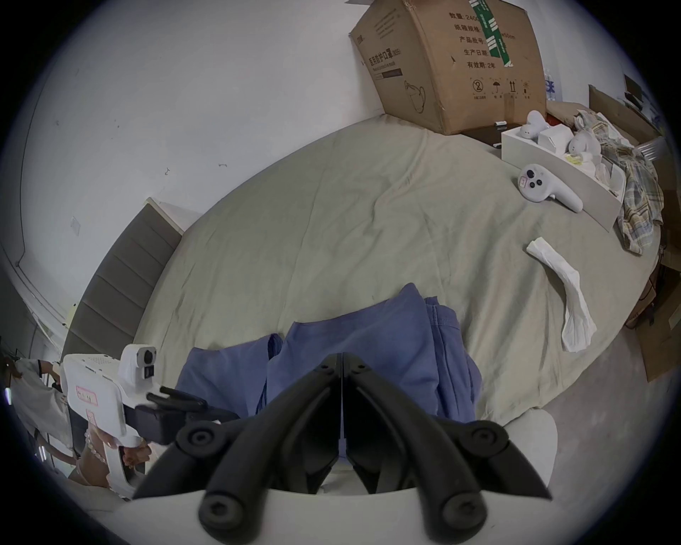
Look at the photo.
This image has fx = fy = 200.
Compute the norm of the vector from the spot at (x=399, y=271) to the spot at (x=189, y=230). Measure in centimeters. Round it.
135cm
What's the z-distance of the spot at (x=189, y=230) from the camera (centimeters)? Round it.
105cm
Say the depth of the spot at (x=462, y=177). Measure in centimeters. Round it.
31cm
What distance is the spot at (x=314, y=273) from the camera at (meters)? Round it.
0.31m
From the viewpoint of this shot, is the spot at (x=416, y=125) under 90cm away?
Yes
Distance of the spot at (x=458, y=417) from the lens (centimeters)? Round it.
13cm
